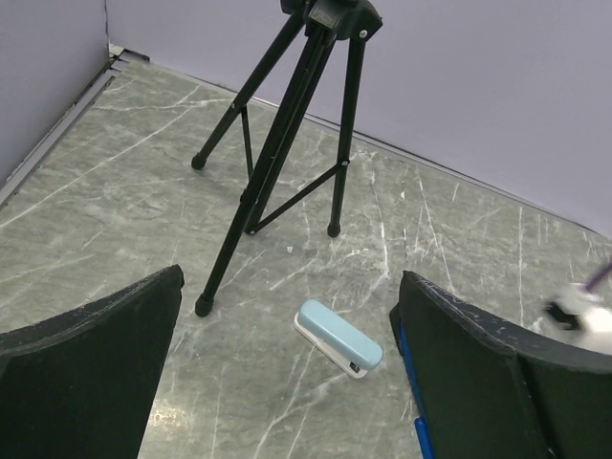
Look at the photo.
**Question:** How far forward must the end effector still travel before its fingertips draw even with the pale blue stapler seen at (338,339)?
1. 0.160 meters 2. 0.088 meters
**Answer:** 2

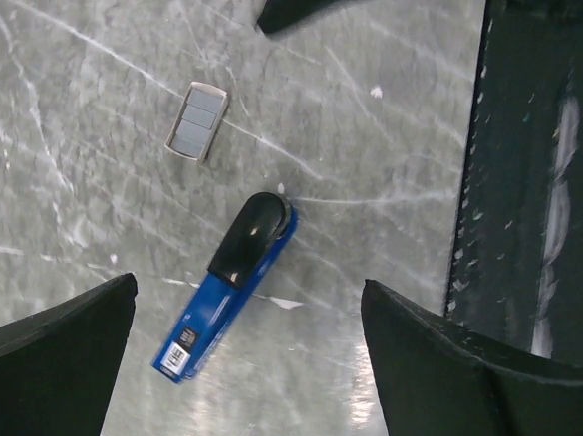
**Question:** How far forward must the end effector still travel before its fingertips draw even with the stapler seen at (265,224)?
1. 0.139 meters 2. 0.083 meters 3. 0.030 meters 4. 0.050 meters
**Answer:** 2

